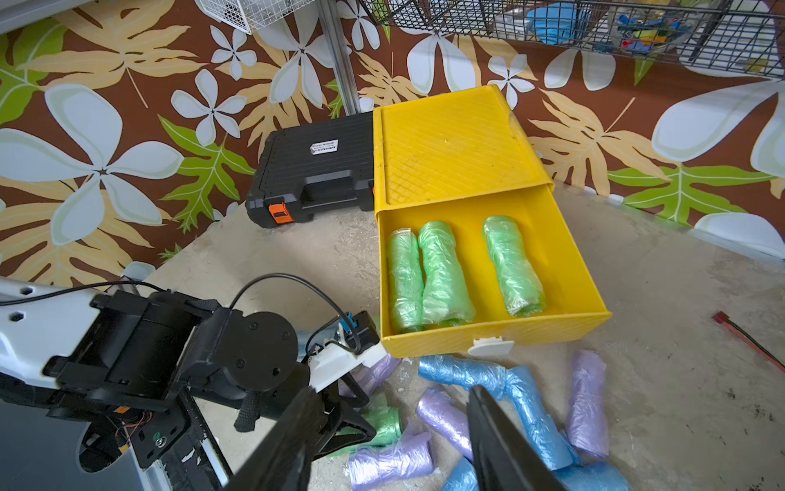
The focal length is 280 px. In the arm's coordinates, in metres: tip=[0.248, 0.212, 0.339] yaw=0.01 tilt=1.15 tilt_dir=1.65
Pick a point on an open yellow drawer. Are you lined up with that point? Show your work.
Open yellow drawer: pixel (487, 332)
Spot straight below the gripper: (431, 461)
Offset right in the picture ≈ 0.061 m
Offset up in the picture ≈ 0.073 m
Picture right, in the arm's axes = (cos(yaw), sin(yaw)) = (cos(0.01), sin(0.01)) = (1.000, 0.010)
Picture up, in the arm's axes = (-sin(yaw), cos(yaw)) = (-0.010, 1.000)
Move = offset right × picture right + offset up × picture up = 0.061 × (1.000, 0.010) + 0.073 × (-0.010, 1.000) = (0.060, 0.074) m
New position = tip + move = (0.248, 0.212) + (0.060, 0.074) = (0.308, 0.286) m
Distance to move = √(0.060² + 0.074²) = 0.095 m
Lined up (within 0.02 m)? 0.095 ≥ 0.02, so no
